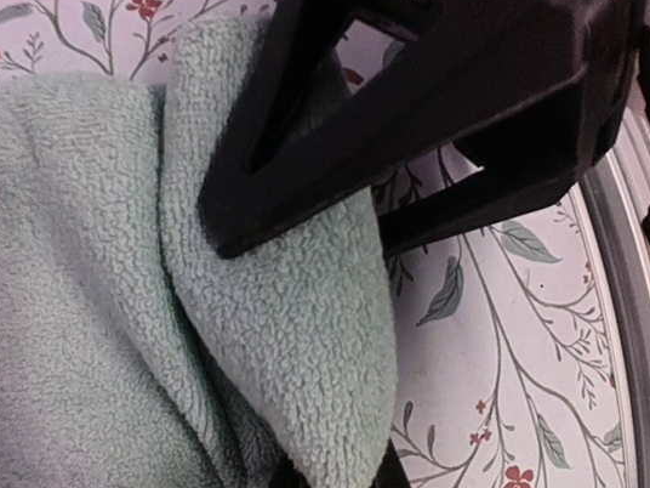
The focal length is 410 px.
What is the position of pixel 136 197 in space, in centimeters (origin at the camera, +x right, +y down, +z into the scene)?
(-4.5, -1.1, 9.1)

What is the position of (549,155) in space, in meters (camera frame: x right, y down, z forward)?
(0.056, -0.022, 0.092)

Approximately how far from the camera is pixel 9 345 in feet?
0.27

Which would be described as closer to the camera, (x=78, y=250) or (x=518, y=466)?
(x=78, y=250)

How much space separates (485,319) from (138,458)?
0.382 ft

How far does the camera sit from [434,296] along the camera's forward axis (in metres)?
0.13

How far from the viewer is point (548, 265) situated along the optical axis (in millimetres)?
152

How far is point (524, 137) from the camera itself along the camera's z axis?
96mm

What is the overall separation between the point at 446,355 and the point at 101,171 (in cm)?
11.5

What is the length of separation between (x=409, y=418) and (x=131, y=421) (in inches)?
3.15

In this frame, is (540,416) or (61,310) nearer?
(61,310)

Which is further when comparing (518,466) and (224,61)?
(518,466)

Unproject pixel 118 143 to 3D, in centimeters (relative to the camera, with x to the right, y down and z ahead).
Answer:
(-5.1, -2.5, 9.2)

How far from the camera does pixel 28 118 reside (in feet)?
0.30

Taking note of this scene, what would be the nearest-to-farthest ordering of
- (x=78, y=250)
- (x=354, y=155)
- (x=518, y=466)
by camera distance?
1. (x=354, y=155)
2. (x=78, y=250)
3. (x=518, y=466)

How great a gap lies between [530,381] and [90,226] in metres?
0.15

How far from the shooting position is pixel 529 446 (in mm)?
125

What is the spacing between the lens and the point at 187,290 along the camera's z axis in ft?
0.28

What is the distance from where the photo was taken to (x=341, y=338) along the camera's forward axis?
0.08 metres

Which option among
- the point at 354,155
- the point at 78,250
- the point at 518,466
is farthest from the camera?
the point at 518,466

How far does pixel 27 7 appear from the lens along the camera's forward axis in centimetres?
12.4

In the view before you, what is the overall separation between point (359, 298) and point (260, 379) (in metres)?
0.03
